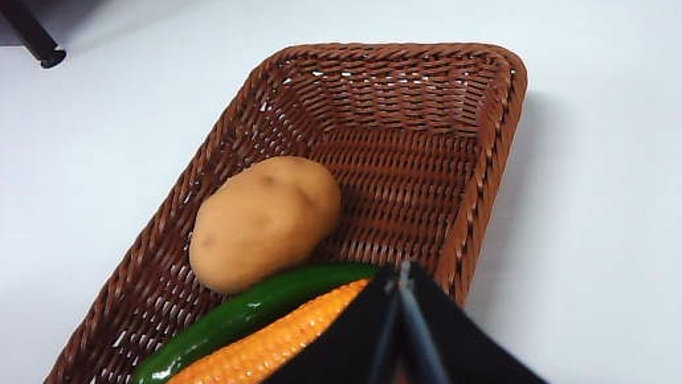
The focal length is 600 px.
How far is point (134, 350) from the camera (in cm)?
33.6
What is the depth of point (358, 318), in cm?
10.0
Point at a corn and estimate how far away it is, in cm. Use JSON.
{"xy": [239, 366], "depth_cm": 27.6}
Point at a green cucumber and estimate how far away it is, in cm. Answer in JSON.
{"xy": [277, 295], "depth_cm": 32.7}
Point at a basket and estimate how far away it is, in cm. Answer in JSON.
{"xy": [409, 123], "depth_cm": 43.1}
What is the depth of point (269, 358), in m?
0.28
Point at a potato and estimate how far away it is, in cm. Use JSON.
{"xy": [262, 223], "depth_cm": 32.9}
